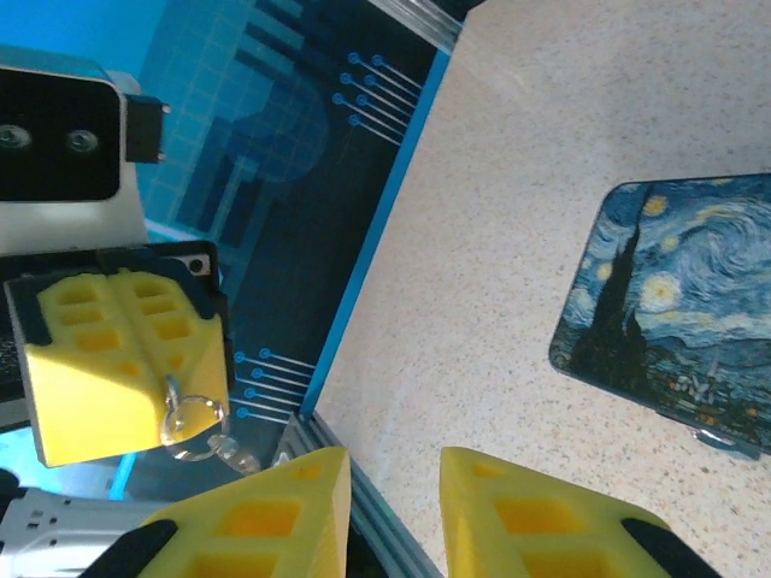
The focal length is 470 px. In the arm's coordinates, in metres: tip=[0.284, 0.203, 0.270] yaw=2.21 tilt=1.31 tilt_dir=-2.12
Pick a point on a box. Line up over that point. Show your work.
Box: pixel (681, 295)
Where the gripper would land: right of the image
Offset right in the image ~ 0.004 m
Offset up in the image ~ 0.120 m
Image right, in the arm's axes = (cos(yaw), sin(yaw)) = (cos(2.21), sin(2.21)) = (-0.597, 0.803)
Image up, in the arm's axes = (-sin(yaw), cos(yaw)) = (-0.803, -0.597)
Move = offset right * image right + offset up * image up = 0.004 * (-0.597, 0.803) + 0.120 * (-0.803, -0.597) = (-0.099, -0.068) m
New position = tip + move = (0.284, 0.203) + (-0.099, -0.068) = (0.185, 0.135) m
Length of the move = sqrt((-0.099)**2 + (-0.068)**2) = 0.120 m
Lined up already (within 0.02 m)? 0.120 >= 0.02, so no
